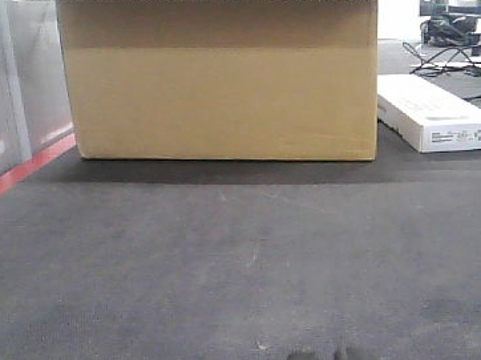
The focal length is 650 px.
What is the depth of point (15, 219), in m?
0.76
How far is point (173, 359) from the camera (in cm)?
47.3
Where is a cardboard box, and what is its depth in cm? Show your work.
Pixel: (181, 73)
Opposite edges: (67, 73), (376, 73)
Span in pixels = 376 - 67 = 309 px
True span ≈ 44.5 cm
Distance = focal length × true span / span in pixels = 650 × 44.5 / 309 = 93.6 cm
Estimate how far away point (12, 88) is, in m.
1.04
